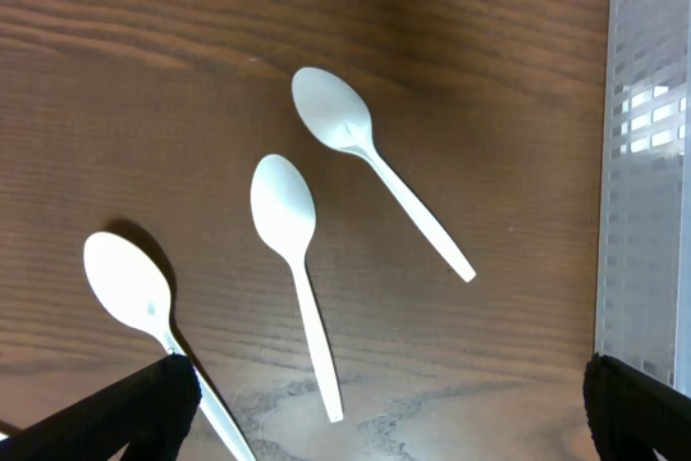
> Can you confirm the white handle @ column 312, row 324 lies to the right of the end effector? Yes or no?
no
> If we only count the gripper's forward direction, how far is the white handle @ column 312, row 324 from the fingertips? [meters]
0.135m
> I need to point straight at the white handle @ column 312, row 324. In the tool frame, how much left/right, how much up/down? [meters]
left by 0.045m; down by 0.093m
